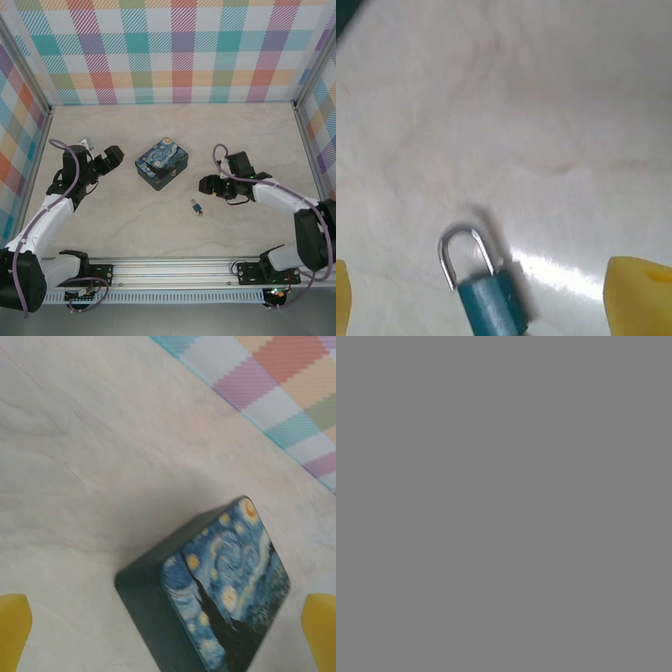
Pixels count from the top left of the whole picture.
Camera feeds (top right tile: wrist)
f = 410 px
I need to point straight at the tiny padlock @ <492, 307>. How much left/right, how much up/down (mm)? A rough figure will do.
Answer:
right 7, down 64
